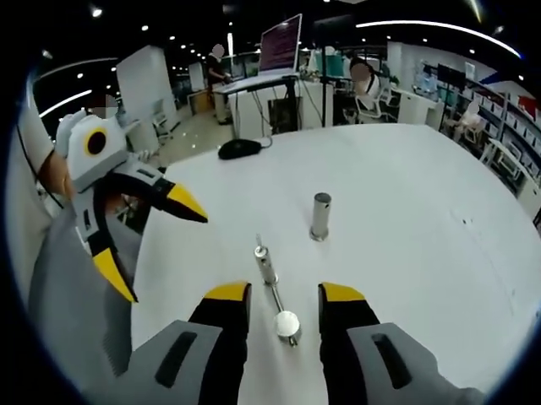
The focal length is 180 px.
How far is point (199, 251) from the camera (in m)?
0.232
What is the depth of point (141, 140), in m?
2.382
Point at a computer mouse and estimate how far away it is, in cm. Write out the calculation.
Position in the image: (237, 148)
Endpoints: (218, 152), (260, 143)
Size in the image = √((260 − 218)² + (152 − 143)²) = 43 px
True size ≈ 10.6 cm
Depth = focal length × true size / size in the image = 180 × 10.6 / 43 = 44.4 cm
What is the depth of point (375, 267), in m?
0.191
